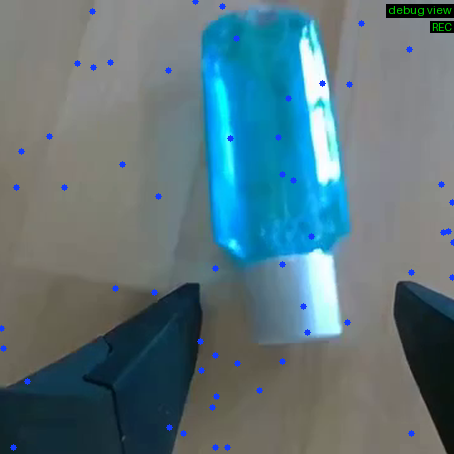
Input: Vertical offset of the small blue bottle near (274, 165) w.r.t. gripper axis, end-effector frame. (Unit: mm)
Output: up: 34
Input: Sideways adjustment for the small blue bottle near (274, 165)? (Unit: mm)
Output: left: 9
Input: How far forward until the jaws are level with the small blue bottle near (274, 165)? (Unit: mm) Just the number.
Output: 6
